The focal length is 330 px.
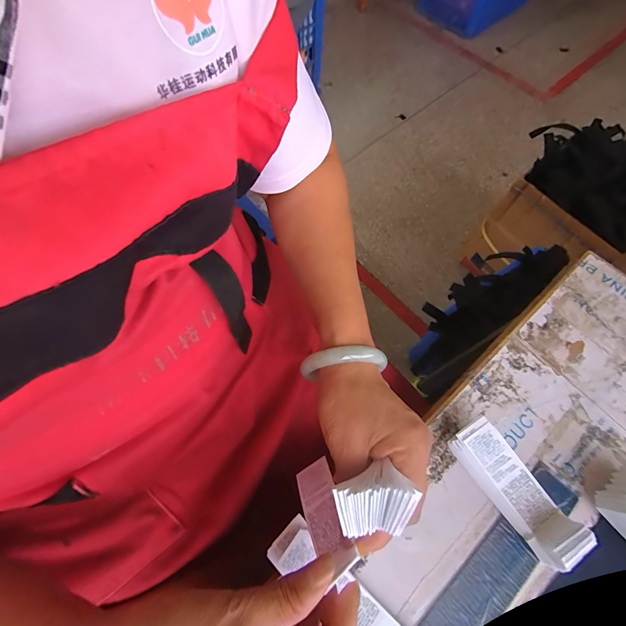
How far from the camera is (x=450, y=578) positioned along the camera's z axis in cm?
25.8

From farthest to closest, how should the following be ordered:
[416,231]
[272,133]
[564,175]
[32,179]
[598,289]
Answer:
[416,231]
[564,175]
[598,289]
[272,133]
[32,179]

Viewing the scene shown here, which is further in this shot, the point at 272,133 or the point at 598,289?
the point at 598,289

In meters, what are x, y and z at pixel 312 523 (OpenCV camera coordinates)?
(-0.001, 0.153, 0.239)

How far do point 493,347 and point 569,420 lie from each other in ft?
0.299

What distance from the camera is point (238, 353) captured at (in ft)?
0.982

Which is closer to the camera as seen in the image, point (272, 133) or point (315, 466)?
point (272, 133)

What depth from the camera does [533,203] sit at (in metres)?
0.888

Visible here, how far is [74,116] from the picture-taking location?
0.150m

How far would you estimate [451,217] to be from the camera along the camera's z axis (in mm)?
1331

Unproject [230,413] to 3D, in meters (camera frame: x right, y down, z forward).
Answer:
(-0.077, 0.094, 0.305)

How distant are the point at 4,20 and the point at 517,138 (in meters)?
1.789

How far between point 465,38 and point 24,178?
2207 mm

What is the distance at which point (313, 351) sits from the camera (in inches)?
13.97

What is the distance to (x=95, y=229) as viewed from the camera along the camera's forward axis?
5.78 inches

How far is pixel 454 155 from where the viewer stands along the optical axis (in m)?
1.402

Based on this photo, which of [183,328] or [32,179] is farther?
[183,328]

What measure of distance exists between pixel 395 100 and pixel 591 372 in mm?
1710

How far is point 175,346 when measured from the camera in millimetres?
244

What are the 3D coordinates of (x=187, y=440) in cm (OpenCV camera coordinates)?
(-10.6, 10.7, 27.8)

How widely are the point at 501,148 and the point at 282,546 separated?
1.717 m

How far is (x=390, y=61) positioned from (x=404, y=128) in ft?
1.684

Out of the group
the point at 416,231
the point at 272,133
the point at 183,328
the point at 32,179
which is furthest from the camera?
the point at 416,231
